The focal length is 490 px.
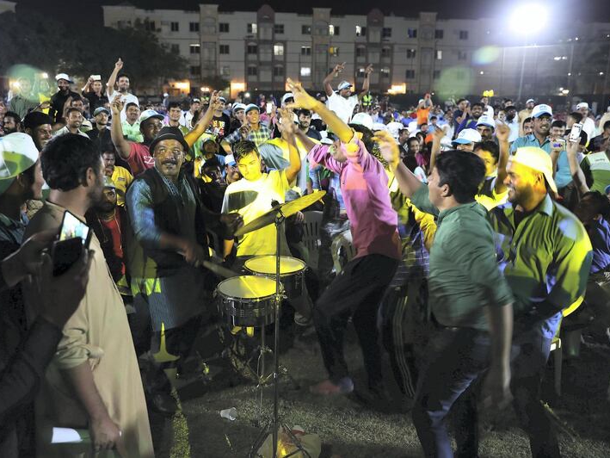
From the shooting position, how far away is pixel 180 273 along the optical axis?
430cm

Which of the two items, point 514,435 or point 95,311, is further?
point 514,435

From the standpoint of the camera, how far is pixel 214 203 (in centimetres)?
659

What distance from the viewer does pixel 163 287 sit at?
13.9 feet

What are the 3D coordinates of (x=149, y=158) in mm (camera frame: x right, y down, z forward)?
(-2102, -947, 6566)

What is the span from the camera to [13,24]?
4364cm

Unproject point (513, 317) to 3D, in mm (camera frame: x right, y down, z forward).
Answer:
(1310, 555, 3127)

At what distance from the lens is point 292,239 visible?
6.47 meters

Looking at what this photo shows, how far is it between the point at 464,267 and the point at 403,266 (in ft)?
5.98

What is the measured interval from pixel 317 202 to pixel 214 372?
3428 millimetres

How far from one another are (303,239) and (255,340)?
1.96 m

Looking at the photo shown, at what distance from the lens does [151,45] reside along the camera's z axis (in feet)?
205

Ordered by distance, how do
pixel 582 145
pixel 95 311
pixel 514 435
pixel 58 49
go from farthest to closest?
pixel 58 49 → pixel 582 145 → pixel 514 435 → pixel 95 311

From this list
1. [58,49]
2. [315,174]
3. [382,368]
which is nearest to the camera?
[382,368]

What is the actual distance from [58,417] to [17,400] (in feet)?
1.92

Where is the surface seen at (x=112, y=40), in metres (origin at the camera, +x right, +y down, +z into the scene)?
(-20.87, -20.45, 52.57)

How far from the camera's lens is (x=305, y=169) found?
749 centimetres

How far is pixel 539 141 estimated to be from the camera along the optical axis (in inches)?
333

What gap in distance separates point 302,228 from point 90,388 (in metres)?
4.81

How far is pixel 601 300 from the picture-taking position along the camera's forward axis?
535 cm

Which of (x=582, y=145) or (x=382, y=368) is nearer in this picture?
(x=382, y=368)

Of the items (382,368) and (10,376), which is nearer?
(10,376)

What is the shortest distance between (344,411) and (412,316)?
1.95 m
